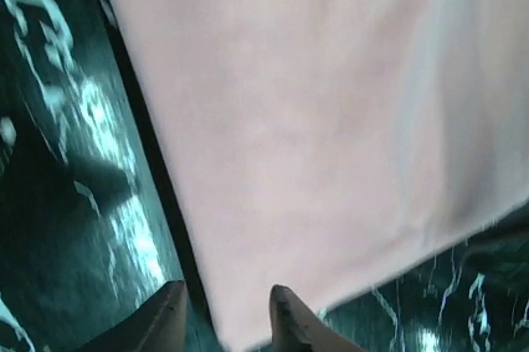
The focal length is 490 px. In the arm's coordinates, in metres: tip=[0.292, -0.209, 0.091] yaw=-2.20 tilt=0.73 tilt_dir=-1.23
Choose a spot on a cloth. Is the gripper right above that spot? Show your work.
Cloth: at (340, 81)
Where the gripper would land: (149, 230)
Offset right in the picture ≈ 0.098 m
Offset up in the picture ≈ 0.066 m
Picture right, in the arm's axes = (cos(yaw), sin(yaw)) = (cos(-2.20), sin(-2.20)) = (-0.589, -0.808)
Picture up, in the arm's axes = (-sin(yaw), cos(yaw)) = (0.808, -0.589)
Move = offset right · picture right + offset up · picture up = 0.098 · (-0.589, -0.808) + 0.066 · (0.808, -0.589) = (-0.004, -0.118) m
New position = tip + move = (0.292, -0.209) + (-0.004, -0.118) = (0.288, -0.327) m
Distance to move = √((-0.004)² + (-0.118)²) = 0.118 m
Lined up (within 0.02 m)? 0.118 ≥ 0.02, so no
